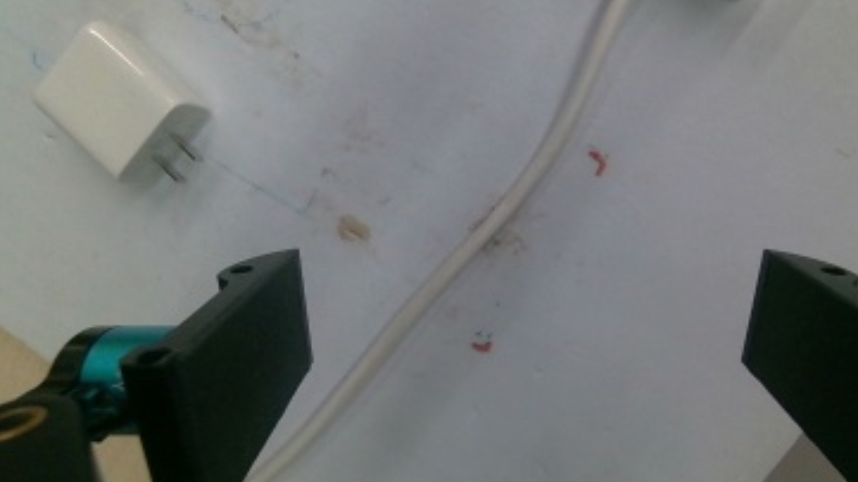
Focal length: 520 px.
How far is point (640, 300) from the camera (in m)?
0.229
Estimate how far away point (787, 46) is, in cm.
21.1
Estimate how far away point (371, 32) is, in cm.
22.4
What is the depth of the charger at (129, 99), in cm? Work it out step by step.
True span: about 4.6 cm
Edge pixels: (85, 148), (160, 66)
Apparent span = sqrt((160 - 85)^2 + (148 - 66)^2) = 111 px
Distance = focal length * true span / apparent span = 520 * 4.6 / 111 = 21.5 cm
